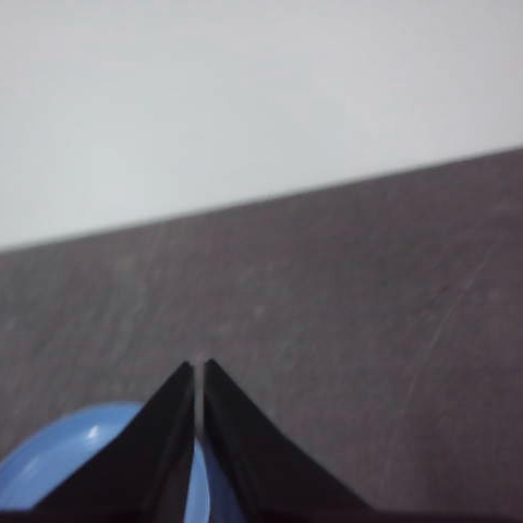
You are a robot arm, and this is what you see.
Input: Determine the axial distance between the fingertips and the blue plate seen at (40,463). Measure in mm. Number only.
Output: 228
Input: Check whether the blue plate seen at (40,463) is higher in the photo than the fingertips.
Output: no
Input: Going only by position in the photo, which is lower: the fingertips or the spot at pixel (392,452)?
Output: the spot at pixel (392,452)
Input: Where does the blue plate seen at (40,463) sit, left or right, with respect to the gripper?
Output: left
